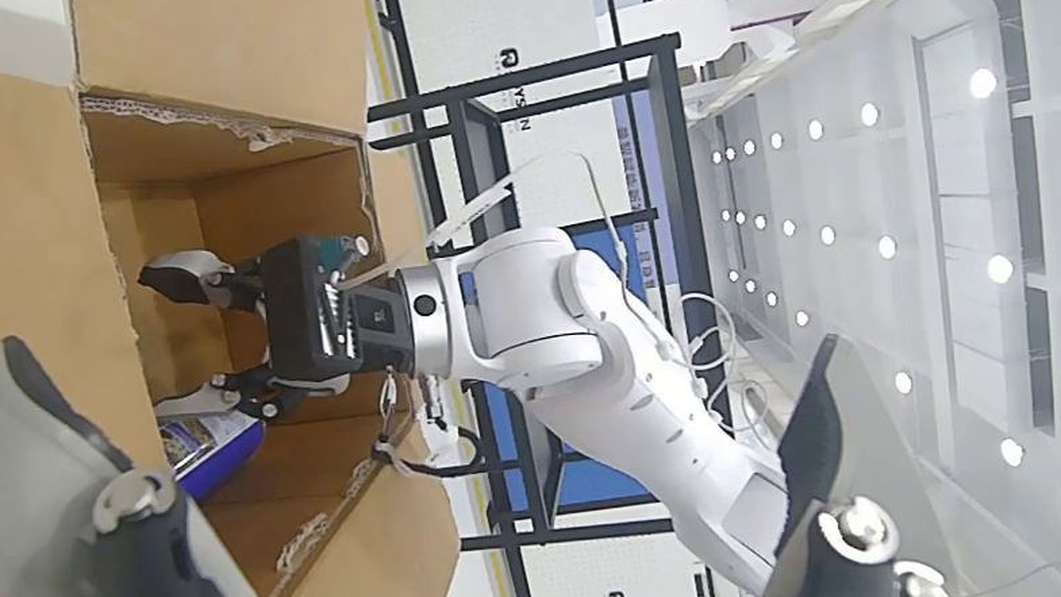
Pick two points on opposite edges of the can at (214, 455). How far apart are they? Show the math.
Physical size: about 4.8 cm
Opposite edges: (212, 414), (217, 489)
Size in pixels = sqrt((217 - 212)^2 + (489 - 414)^2) = 75 px
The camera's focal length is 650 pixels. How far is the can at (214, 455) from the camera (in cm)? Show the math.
Depth = focal length * physical size / size in pixels = 650 * 4.8 / 75 = 41.6 cm
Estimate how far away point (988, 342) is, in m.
4.514
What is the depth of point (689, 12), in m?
4.271
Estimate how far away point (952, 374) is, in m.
4.845
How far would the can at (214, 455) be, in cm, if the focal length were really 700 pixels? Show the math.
Depth = focal length * physical size / size in pixels = 700 * 4.8 / 75 = 44.8 cm
